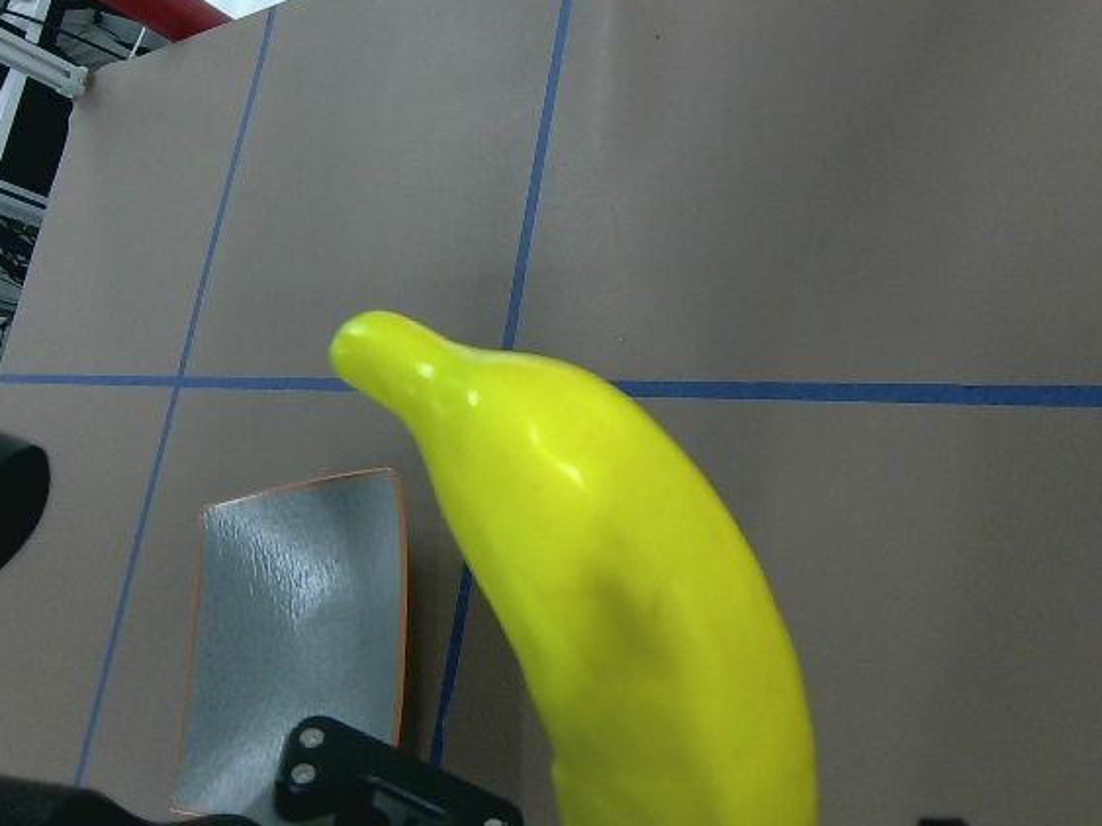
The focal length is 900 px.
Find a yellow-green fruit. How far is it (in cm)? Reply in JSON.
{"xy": [617, 572], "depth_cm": 12.7}
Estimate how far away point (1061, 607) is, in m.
0.399
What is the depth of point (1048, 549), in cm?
40.8
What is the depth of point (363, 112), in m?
0.795
